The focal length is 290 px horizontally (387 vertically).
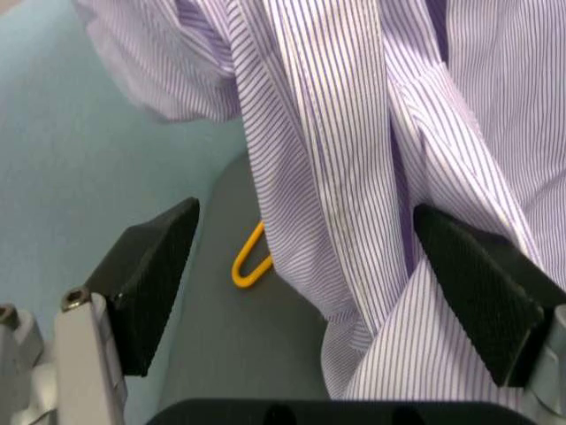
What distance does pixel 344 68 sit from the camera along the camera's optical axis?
0.098 m

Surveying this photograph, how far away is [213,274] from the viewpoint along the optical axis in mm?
507

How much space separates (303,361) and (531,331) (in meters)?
0.286

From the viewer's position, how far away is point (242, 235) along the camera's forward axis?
510mm

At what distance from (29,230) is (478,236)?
44.4cm

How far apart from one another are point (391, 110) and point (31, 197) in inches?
16.74

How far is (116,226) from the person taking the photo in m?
0.442

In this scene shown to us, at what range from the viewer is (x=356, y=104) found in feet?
0.334

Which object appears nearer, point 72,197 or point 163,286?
point 163,286

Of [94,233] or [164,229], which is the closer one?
[164,229]

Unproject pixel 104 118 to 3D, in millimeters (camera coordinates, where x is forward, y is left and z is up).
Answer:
(459, 283, 115)

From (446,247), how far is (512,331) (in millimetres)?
29

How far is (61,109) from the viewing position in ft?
1.318

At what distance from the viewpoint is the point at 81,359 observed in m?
0.063

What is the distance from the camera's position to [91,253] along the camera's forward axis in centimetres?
40.1

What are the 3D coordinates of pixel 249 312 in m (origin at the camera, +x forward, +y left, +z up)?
(0.418, 0.044, -0.108)

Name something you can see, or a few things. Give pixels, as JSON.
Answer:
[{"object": "yellow hanger", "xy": [237, 266]}]
